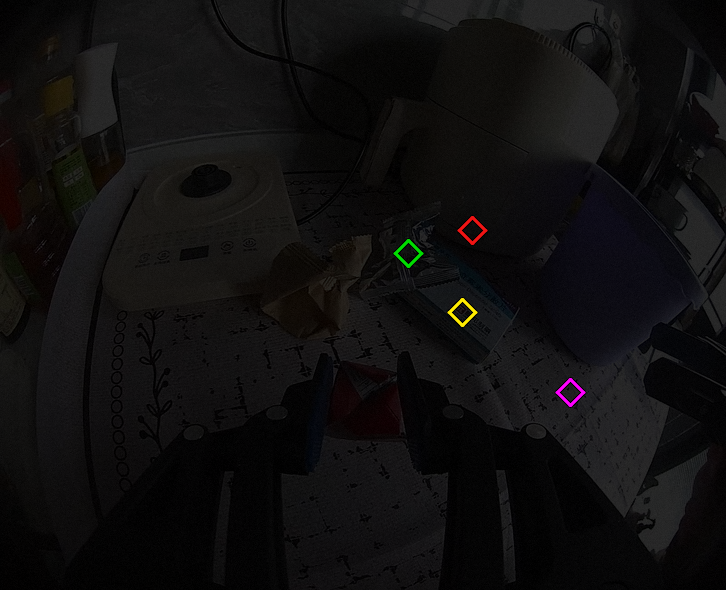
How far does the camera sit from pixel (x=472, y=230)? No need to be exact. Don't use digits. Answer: two hundred seventy-five millimetres
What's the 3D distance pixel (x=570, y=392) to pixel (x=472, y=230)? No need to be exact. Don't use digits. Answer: one hundred ninety-eight millimetres
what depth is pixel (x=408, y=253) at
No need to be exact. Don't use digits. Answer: two hundred seven millimetres
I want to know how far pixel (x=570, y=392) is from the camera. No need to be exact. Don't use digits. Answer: two hundred four millimetres
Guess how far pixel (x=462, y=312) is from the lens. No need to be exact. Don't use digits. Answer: two hundred four millimetres
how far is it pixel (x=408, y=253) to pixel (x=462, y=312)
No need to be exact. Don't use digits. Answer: sixty-two millimetres
